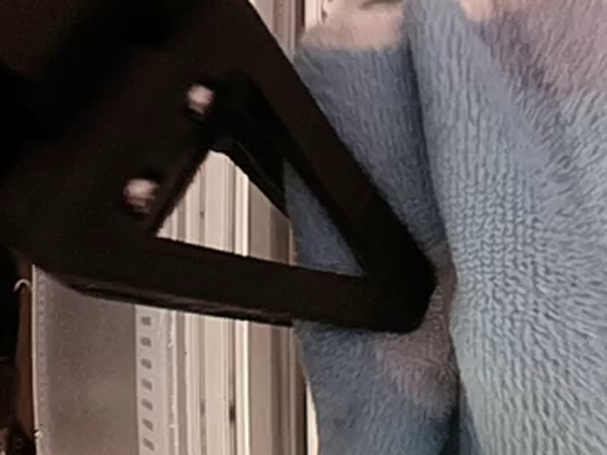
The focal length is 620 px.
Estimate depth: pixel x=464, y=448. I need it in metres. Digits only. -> 0.124
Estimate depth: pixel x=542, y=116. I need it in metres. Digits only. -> 0.107
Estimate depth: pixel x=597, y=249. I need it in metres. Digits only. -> 0.098
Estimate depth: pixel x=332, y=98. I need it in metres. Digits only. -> 0.132
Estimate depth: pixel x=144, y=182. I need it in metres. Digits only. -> 0.113
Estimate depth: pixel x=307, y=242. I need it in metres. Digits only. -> 0.132
